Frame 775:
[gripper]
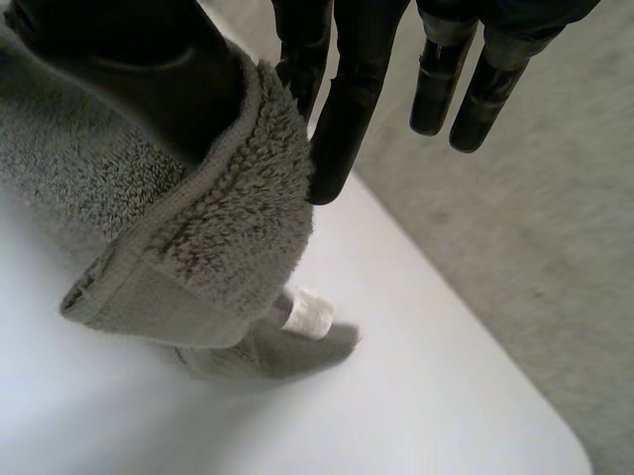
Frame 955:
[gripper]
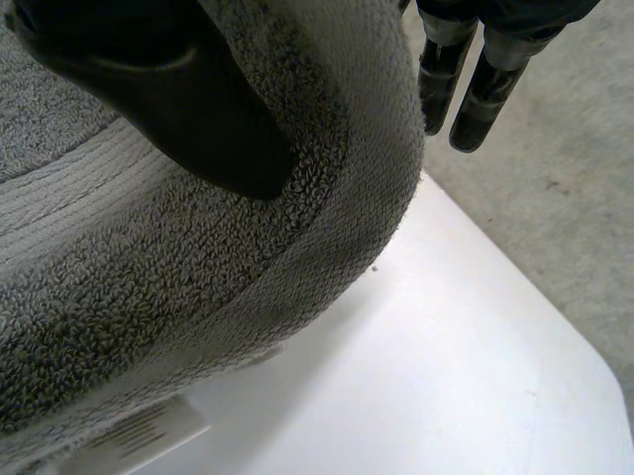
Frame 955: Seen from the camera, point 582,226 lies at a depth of 49.3 cm.
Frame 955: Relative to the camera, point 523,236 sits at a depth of 53.3 cm.
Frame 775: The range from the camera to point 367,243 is 63.1 cm.
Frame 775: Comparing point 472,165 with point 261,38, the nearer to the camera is point 472,165.
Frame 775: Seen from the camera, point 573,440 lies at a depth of 61.1 cm.
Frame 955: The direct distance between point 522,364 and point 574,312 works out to 20.7 cm.
